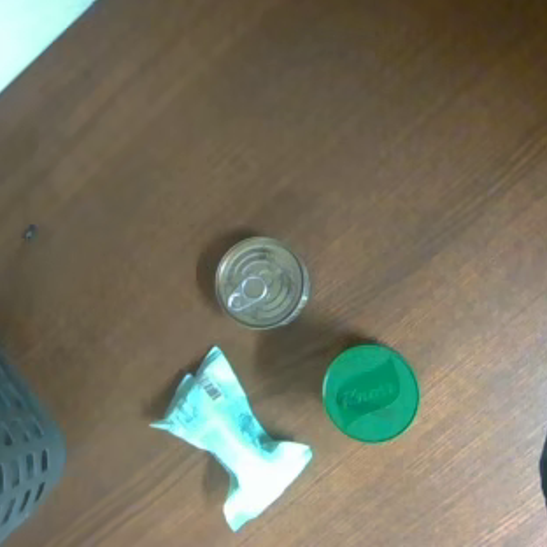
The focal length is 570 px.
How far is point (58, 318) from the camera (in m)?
0.538
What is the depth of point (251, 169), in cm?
52.3
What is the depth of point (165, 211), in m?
0.534
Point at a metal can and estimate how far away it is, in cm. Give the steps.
Location: (260, 272)
Edges: (228, 251), (294, 317)
Apparent size = sqrt((294 - 228)^2 + (317 - 251)^2) = 93 px
Actual size: about 7.7 cm
Depth = focal length * actual size / apparent size = 570 * 7.7 / 93 = 47.2 cm
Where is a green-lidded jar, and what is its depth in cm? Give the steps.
Location: (370, 388)
Edges: (370, 346), (370, 442)
Apparent size = 442 - 346 = 96 px
Actual size: about 6.4 cm
Depth = focal length * actual size / apparent size = 570 * 6.4 / 96 = 38.0 cm
